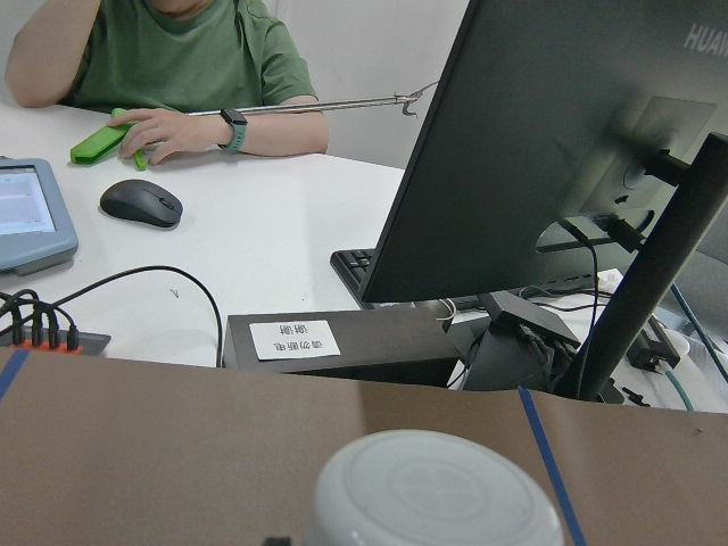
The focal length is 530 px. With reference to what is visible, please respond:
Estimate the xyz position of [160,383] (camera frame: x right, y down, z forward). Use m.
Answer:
(-0.149, 0.082, 0.383)

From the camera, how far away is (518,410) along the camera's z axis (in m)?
0.448

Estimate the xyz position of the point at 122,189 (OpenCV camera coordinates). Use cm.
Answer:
(-32.6, -11.0, 70.6)

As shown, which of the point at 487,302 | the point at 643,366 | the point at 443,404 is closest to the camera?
the point at 443,404

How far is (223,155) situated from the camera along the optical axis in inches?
36.73

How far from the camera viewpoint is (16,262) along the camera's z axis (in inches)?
21.86

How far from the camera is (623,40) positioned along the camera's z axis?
0.387m

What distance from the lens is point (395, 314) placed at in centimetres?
57.6

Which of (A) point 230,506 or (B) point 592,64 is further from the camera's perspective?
(B) point 592,64

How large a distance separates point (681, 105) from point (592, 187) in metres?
0.103

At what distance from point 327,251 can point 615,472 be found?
470mm

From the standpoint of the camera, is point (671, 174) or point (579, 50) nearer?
point (579, 50)

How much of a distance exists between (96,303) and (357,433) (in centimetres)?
35.1

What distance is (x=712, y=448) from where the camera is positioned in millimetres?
472

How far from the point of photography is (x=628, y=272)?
0.526 meters

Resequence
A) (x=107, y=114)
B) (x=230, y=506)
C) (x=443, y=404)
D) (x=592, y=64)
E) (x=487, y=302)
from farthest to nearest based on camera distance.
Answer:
(x=107, y=114), (x=487, y=302), (x=443, y=404), (x=592, y=64), (x=230, y=506)

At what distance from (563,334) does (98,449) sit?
1.774 ft

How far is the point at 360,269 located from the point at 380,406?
32.6cm

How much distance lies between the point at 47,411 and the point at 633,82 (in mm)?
494

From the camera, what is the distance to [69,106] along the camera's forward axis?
98.3cm

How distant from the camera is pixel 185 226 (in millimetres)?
728

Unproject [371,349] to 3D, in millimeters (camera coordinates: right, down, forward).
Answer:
(6, 78, 521)
